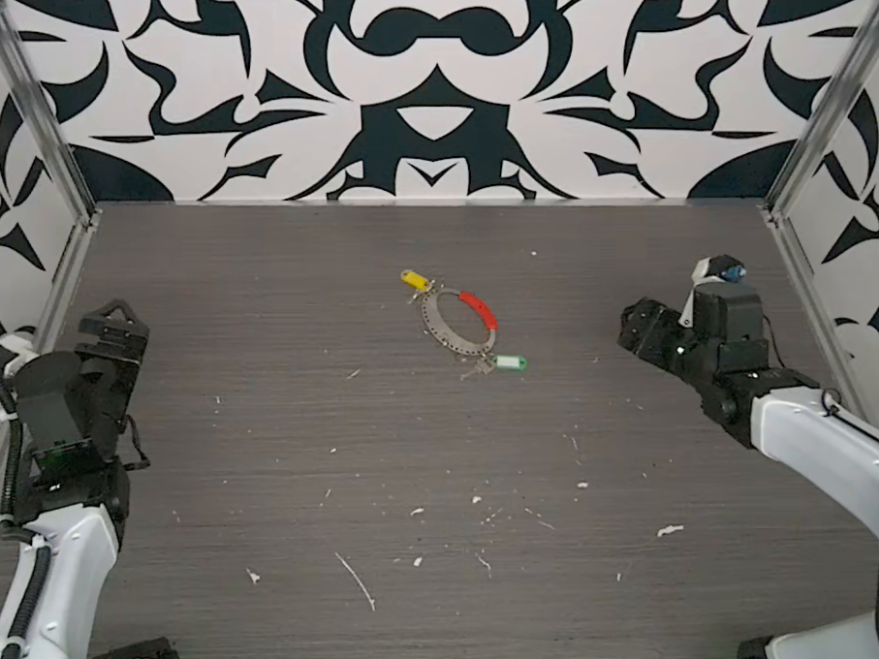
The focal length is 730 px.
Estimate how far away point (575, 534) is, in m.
0.883
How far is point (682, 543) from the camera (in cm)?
87.4
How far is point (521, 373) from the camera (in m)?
1.026
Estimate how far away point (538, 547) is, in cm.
87.3
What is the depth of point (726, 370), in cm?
71.3
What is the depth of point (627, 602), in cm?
84.2
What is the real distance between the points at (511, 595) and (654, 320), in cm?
35.5
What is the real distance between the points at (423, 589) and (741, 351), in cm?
44.1
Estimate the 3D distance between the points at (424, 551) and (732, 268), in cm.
47.9
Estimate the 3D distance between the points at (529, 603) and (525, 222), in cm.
64.5
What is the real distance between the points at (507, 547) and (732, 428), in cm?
32.1
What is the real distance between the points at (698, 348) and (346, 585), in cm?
47.5
